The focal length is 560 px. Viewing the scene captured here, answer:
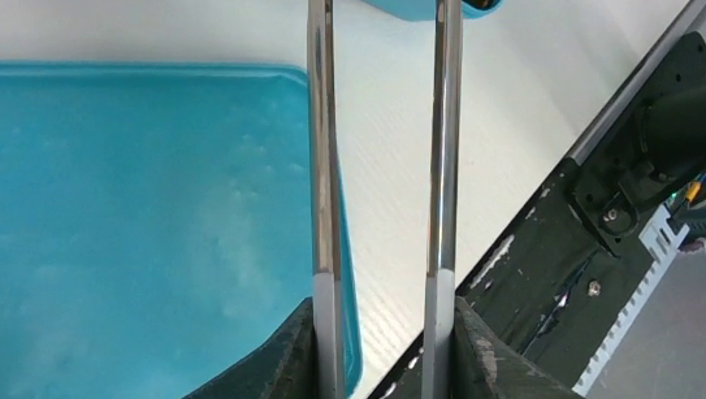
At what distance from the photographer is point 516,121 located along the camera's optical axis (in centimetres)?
37.6

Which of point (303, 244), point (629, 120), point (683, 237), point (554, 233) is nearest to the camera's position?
point (303, 244)

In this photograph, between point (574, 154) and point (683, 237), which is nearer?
point (574, 154)

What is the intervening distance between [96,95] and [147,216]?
60 millimetres

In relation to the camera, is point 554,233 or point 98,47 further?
point 554,233

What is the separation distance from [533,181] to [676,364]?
20.2 cm

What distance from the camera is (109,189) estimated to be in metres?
0.271

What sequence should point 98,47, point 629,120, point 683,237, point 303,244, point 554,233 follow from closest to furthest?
point 98,47, point 303,244, point 554,233, point 629,120, point 683,237

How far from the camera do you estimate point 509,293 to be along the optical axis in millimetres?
361

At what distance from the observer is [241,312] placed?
290 mm

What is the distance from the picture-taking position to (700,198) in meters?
0.440

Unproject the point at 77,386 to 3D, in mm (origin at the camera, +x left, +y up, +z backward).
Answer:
(125, -85, -258)

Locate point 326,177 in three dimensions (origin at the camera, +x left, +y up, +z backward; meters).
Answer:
(0.006, 0.005, -0.129)

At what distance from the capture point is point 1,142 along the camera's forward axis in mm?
256

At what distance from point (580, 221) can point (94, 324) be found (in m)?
0.312

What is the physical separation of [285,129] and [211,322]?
108 mm

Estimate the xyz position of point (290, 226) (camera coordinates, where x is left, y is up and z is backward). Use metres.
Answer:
(0.033, -0.015, -0.305)

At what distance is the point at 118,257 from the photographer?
0.270 metres

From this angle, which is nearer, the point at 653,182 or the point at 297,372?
the point at 297,372

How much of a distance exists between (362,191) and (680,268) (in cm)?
28.6

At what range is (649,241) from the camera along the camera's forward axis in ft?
1.367

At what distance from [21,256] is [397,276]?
0.189 meters

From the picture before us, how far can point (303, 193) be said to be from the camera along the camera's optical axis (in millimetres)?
309
